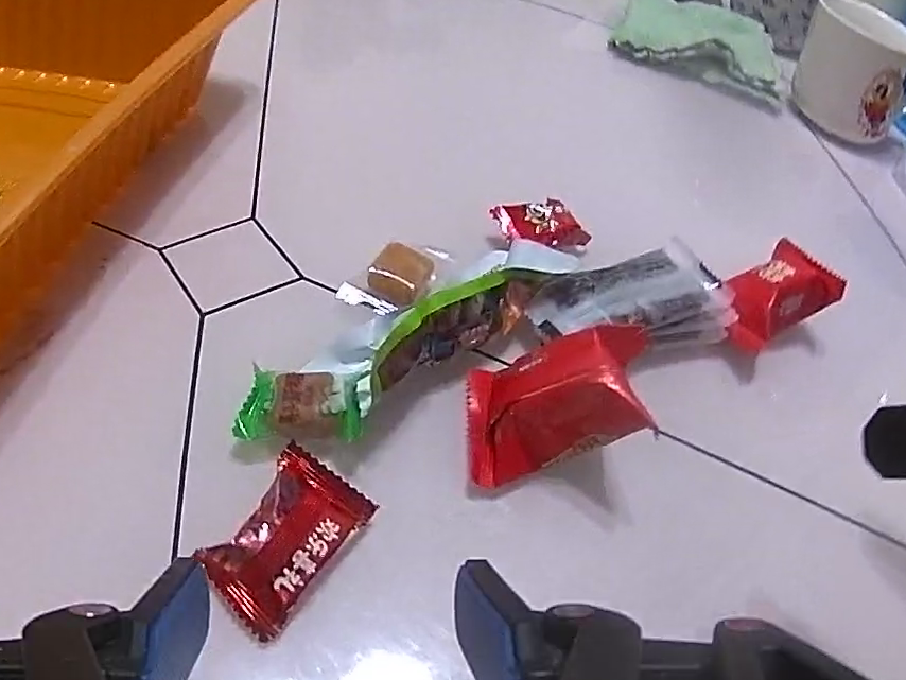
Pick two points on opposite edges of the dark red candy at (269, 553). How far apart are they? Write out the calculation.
Physical span ≈ 5.2 cm
Opposite edges: (227, 606), (334, 473)
Span in the image = sqrt((334 - 227)^2 + (606 - 473)^2) = 171 px
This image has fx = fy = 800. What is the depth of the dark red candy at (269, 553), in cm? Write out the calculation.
Distance = focal length * physical span / span in the image = 800 * 5.2 / 171 = 24.3 cm
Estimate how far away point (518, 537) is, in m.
0.250
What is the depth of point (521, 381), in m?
0.256
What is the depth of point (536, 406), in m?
0.248
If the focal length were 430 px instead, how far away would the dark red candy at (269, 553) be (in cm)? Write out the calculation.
Distance = focal length * physical span / span in the image = 430 * 5.2 / 171 = 13.1 cm
